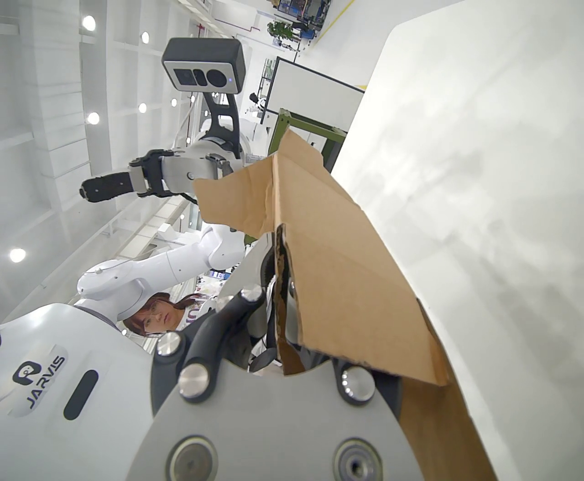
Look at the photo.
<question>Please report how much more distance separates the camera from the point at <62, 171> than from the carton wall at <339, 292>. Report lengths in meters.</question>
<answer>3.55 m</answer>
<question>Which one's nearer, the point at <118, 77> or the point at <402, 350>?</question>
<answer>the point at <402, 350></answer>
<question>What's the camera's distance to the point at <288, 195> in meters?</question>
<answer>0.11 m</answer>
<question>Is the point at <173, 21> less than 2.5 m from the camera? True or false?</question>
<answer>false</answer>
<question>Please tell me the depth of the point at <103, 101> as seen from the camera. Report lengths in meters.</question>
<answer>3.86 m</answer>
